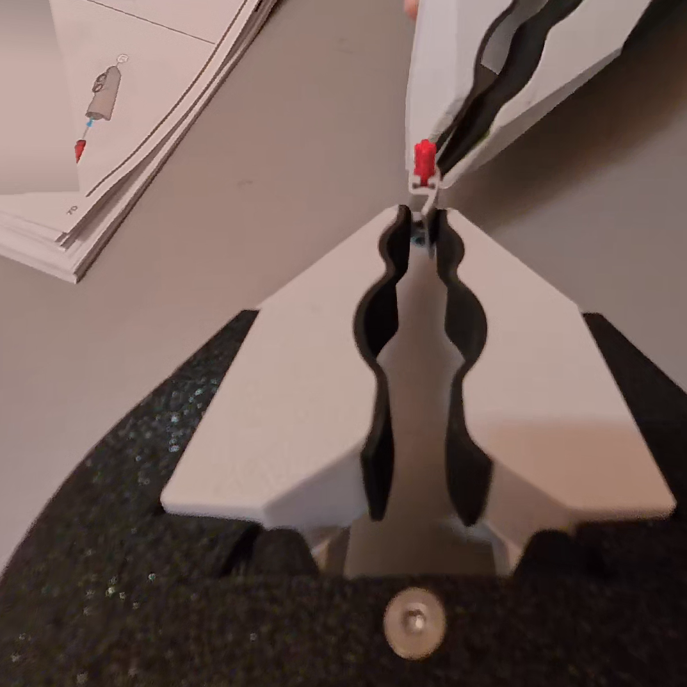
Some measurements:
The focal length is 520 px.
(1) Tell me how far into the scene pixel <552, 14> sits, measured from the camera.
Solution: around 122 millimetres
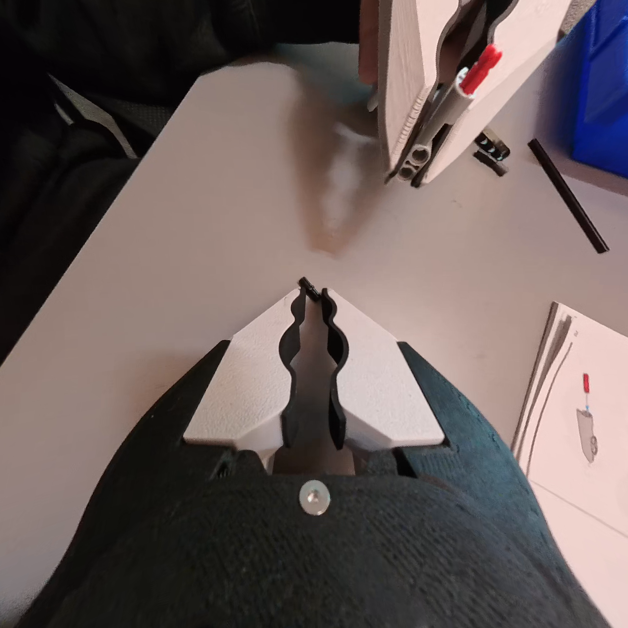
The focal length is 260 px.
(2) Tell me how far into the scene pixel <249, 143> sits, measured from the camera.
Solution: around 179 millimetres
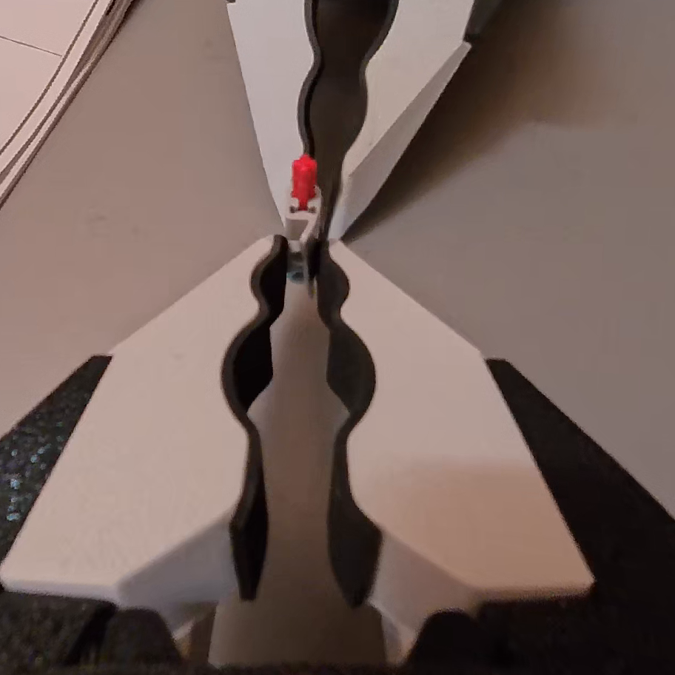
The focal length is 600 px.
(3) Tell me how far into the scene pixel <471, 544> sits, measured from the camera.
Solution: around 71 millimetres
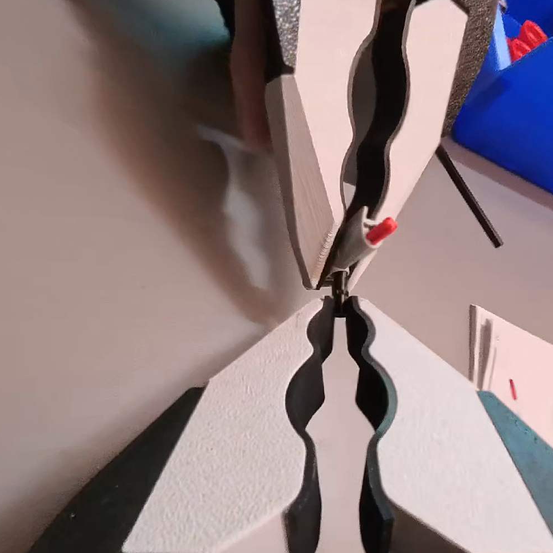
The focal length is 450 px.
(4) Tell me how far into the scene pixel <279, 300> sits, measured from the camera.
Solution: around 188 millimetres
